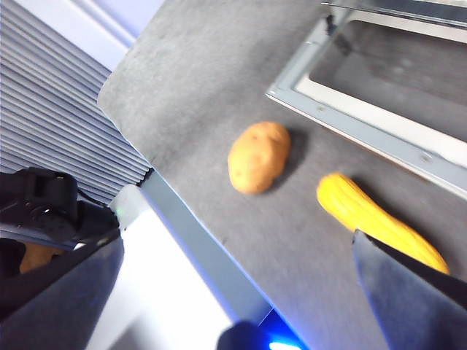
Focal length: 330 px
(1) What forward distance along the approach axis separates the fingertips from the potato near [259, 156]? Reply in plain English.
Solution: The forward distance from the fingertips along the gripper's axis to the potato near [259, 156] is 24cm.
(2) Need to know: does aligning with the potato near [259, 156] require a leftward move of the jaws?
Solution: no
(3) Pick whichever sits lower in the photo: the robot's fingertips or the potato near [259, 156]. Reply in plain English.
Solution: In the photo, the robot's fingertips appear lower than the potato near [259, 156].
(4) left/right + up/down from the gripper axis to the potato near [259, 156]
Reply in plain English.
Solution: Aligning the claw with the potato near [259, 156] in gripper coordinates takes 2cm right and 4cm down.
